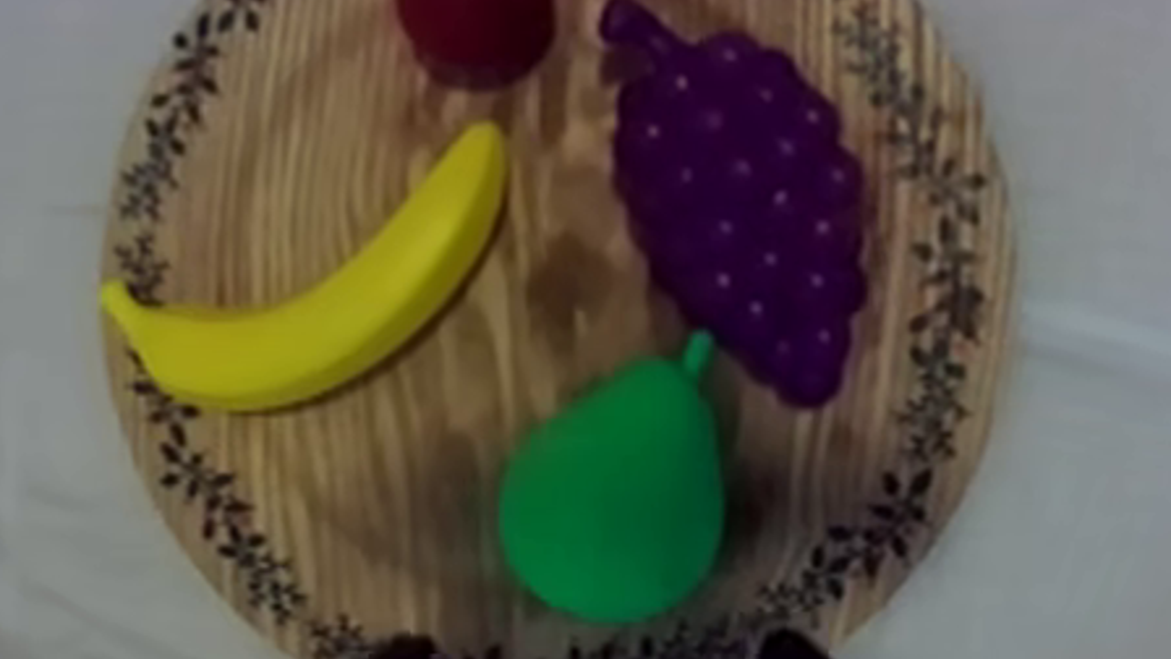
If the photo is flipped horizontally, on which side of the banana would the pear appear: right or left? Left.
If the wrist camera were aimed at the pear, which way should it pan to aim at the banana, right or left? Left.
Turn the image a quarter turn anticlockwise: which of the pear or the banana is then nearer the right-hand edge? The pear.
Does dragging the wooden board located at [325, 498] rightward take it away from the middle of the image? No.
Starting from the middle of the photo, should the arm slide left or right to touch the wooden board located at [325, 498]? Left.
